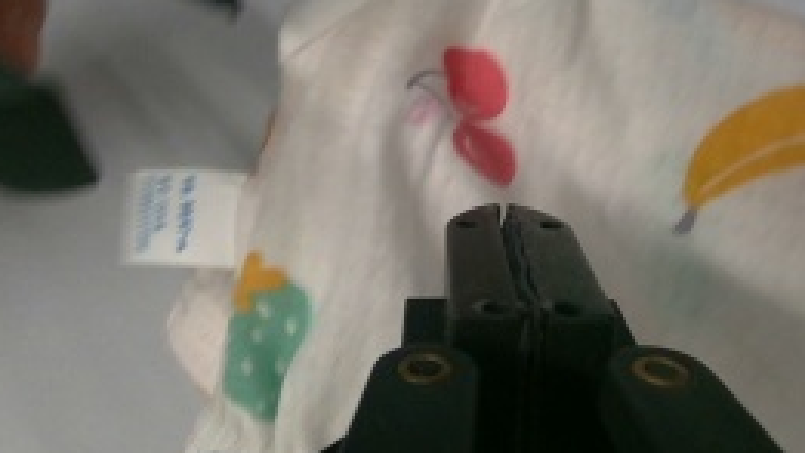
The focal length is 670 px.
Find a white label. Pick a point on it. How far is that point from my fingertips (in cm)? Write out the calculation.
Where the fingertips would meet: pixel (487, 248), depth ≈ 11.2 cm
White label: pixel (161, 214), depth ≈ 13.7 cm
Forward = object depth - fingertip depth = 13.7 - 11.2 = 2.5 cm
Right of the fingertips ≈ -6.4 cm
Down from the fingertips ≈ -0.6 cm
Total distance = sqrt(forward^2 + right^2 + down^2) = sqrt(2.5^2 + (-6.4)^2 + (-0.6)^2) = 6.9 cm
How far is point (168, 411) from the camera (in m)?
0.166
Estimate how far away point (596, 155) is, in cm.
12.3
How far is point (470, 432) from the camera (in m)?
0.059
